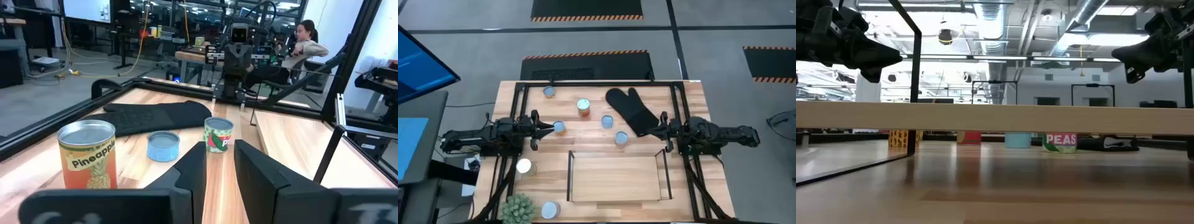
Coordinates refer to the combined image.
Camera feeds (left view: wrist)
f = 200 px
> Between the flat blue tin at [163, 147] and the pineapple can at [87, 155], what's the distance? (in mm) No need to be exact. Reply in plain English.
The distance is about 151 mm.
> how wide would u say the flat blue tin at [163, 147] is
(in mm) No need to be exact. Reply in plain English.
It measures about 60 mm.
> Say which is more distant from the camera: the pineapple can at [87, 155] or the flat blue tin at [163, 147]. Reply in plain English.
The flat blue tin is farther.
